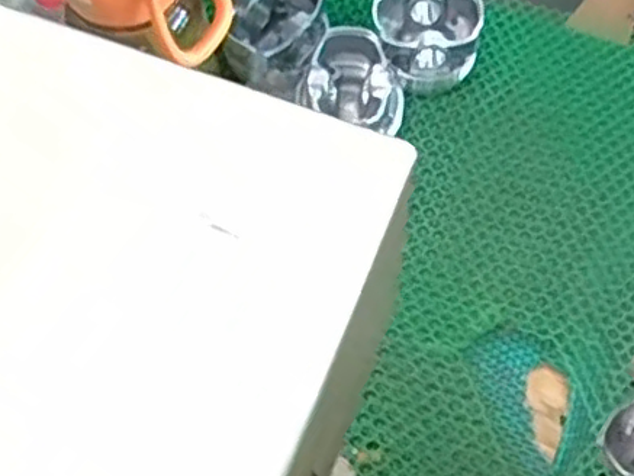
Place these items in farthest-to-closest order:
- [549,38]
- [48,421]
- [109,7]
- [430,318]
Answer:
[549,38], [430,318], [109,7], [48,421]

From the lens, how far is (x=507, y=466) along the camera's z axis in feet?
1.671

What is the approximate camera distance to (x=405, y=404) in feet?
1.734

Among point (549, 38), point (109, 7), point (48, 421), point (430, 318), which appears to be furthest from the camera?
point (549, 38)

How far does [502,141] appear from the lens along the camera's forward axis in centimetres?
62.1

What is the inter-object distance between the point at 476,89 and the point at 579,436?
0.901 ft

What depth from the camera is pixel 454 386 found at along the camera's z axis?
0.530 meters

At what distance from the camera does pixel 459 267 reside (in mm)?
580

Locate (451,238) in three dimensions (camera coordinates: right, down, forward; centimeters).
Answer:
(9.8, 0.1, 59.1)

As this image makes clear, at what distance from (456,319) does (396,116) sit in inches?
6.40

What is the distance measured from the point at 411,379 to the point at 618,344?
149 millimetres

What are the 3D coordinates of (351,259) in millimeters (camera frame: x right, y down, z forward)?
(7, 4, 159)

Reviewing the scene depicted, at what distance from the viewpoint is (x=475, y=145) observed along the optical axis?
24.44 inches

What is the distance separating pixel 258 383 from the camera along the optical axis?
0.498 ft

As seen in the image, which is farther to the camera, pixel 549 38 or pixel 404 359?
pixel 549 38

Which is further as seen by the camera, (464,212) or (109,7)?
(464,212)

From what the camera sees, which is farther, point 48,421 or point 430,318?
point 430,318

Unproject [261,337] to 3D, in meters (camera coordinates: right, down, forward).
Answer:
(-0.010, 0.019, 0.156)

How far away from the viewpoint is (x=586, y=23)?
5.329ft

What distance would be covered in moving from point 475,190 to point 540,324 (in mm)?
113

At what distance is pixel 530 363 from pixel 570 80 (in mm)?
236

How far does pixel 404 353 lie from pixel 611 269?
0.165 metres

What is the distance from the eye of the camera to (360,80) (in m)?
0.625
